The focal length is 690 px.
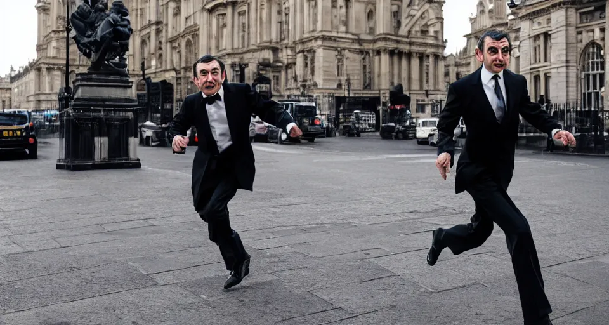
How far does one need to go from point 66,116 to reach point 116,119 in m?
1.18

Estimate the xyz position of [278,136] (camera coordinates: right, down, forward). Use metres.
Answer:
(-1.29, -1.29, 34.81)

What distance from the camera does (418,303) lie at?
16.0ft

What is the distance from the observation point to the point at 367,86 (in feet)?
198

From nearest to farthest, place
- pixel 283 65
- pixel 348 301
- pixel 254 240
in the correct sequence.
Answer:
pixel 348 301 < pixel 254 240 < pixel 283 65

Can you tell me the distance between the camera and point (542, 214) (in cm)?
917

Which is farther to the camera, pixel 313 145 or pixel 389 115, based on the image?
pixel 389 115

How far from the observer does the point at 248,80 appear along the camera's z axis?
65.9 meters

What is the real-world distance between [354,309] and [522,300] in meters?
1.12

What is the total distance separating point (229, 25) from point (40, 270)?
67.8m

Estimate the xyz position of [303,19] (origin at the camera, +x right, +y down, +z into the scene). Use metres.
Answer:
(-0.08, -12.41, 60.16)

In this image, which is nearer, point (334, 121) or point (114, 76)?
point (114, 76)

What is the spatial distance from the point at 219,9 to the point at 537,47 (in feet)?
134

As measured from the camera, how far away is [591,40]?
119 ft

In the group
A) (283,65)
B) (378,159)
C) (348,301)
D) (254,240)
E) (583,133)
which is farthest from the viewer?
(283,65)

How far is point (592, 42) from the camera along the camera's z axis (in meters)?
36.6

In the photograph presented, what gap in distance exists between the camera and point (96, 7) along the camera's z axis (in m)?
17.3

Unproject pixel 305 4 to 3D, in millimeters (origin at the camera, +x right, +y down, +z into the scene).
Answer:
(81, -13413, 59000)

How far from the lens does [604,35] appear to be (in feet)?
115

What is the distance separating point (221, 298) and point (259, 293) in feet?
1.02

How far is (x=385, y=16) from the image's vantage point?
195 ft

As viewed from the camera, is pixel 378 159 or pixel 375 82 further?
pixel 375 82

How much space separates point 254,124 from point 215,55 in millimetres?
39245
